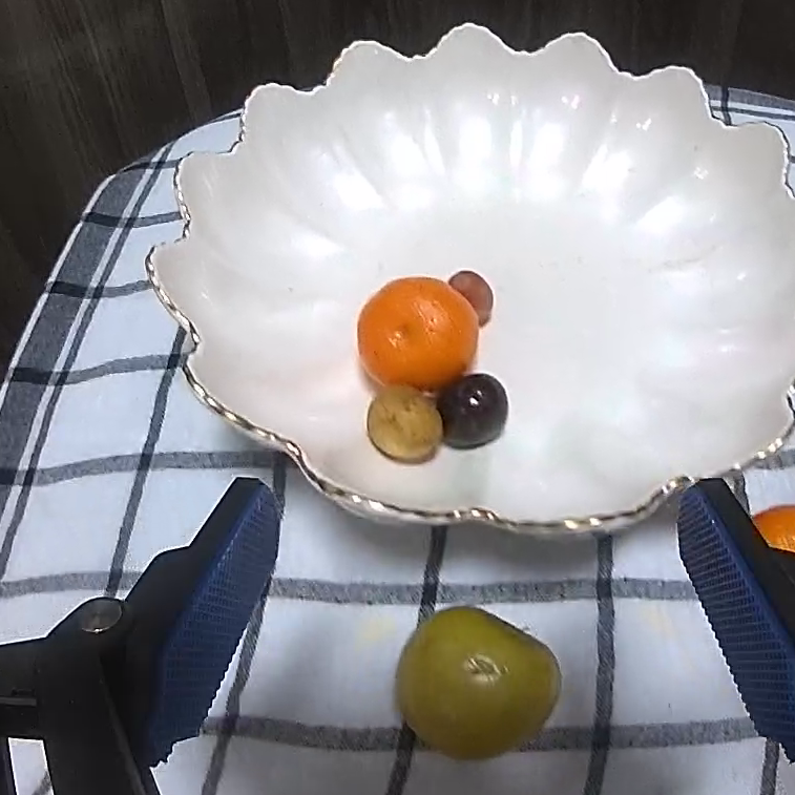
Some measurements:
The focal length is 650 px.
Nudging the white scalloped bowl located at column 590, row 190 so it sits nearer the image's vertical centre line means moving it which way, left or right?
=> left
Scanning upward from the bottom edge of the image, which of the green fruit located at column 476, row 680 or the yellowish fruit located at column 402, row 423 do you hit first?
=> the green fruit
